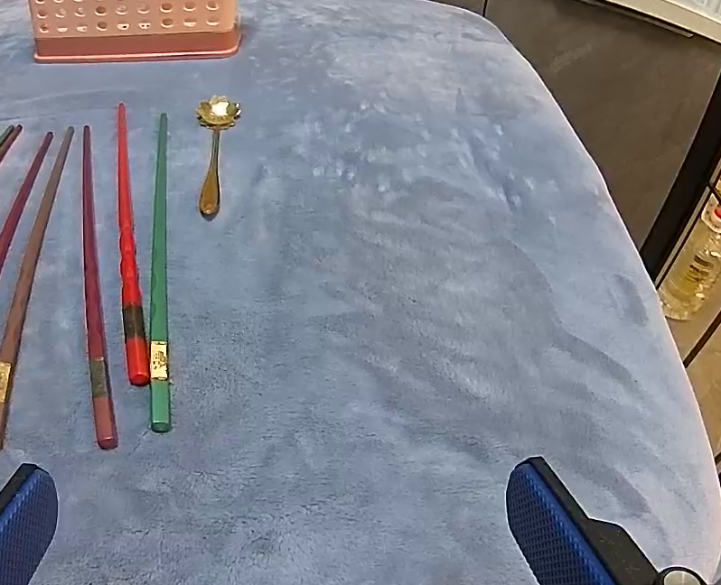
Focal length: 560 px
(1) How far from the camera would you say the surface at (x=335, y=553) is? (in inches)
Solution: 7.0
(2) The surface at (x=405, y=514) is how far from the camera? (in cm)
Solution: 19.1
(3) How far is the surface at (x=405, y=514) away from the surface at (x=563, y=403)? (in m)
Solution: 0.094
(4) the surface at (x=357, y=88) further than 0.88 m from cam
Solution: no
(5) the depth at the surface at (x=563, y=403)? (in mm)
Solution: 239
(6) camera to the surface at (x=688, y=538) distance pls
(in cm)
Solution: 20.0
